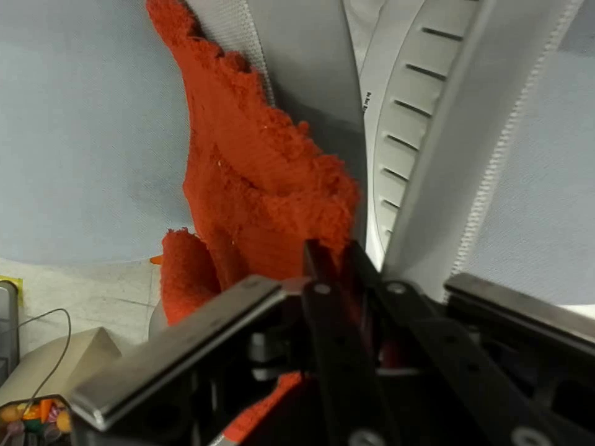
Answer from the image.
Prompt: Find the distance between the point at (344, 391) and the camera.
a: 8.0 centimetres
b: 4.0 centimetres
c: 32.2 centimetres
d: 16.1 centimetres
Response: a

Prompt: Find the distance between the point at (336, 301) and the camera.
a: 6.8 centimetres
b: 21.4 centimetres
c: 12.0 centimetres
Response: c

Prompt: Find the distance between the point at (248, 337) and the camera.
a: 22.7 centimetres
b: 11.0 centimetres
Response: b

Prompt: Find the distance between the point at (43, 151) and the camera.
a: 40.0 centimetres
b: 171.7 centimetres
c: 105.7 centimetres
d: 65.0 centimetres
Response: d

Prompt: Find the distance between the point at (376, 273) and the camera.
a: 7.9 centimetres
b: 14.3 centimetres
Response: b

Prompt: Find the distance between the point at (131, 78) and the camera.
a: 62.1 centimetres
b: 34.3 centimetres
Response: a

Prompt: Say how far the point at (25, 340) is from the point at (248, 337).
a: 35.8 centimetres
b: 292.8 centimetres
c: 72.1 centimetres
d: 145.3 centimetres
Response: d

